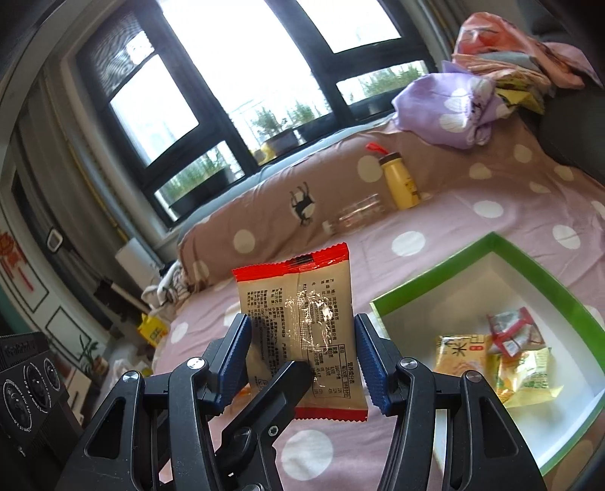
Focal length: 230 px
**How much distance separates the camera from point <273, 242>?**
26.6 inches

**In this image, is point <301, 204> over 17 inches away from the camera? Yes or no?**
yes

**How far does the camera sit from point <112, 220>?**
41.2 inches

**Estimate how far from the lens point <407, 397> is.**
2.5 inches

**Tell me how far into the scene point <478, 304> sits, measured from the camera.**
10.0 inches

**Who's farther from the camera here, point <379, 448> or point <409, 303>?**
point <409, 303>

